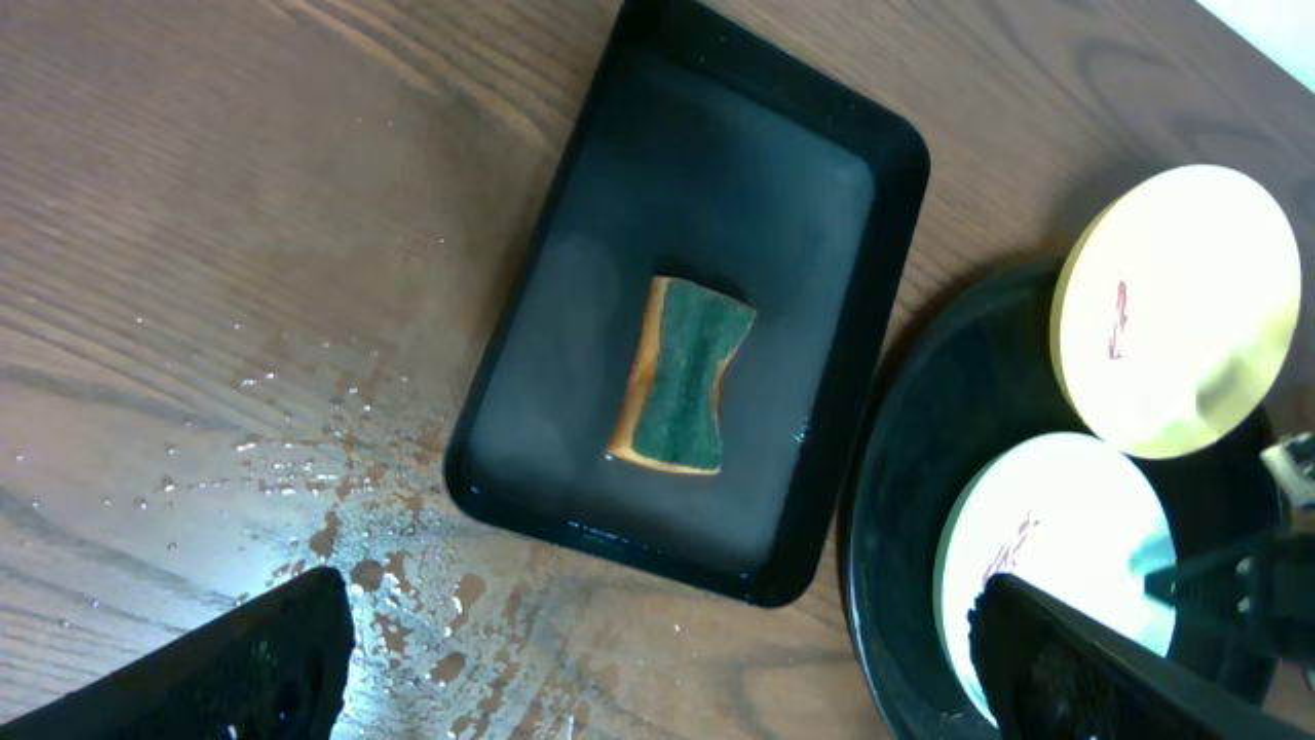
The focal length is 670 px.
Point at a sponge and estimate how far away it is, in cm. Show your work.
Pixel: (695, 319)
Edge pixels: (661, 469), (707, 290)
Size in pixels = √((707 - 661)² + (469 - 290)²) = 185 px
True size ≈ 9.0 cm
Distance = focal length × true size / size in pixels = 670 × 9.0 / 185 = 32.6 cm
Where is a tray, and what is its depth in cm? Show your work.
Pixel: (742, 181)
Edge pixels: (614, 560), (790, 57)
Size in pixels = √((790 - 614)² + (560 - 57)²) = 533 px
True size ≈ 27.6 cm
Distance = focal length × true size / size in pixels = 670 × 27.6 / 533 = 34.7 cm
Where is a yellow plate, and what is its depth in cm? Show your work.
Pixel: (1176, 307)
Edge pixels: (1110, 441), (1243, 174)
Size in pixels = √((1243 - 1110)² + (441 - 174)²) = 298 px
True size ≈ 18.5 cm
Distance = focal length × true size / size in pixels = 670 × 18.5 / 298 = 41.6 cm
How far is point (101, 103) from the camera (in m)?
0.284
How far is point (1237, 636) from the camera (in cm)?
36.7
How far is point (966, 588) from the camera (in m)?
0.392
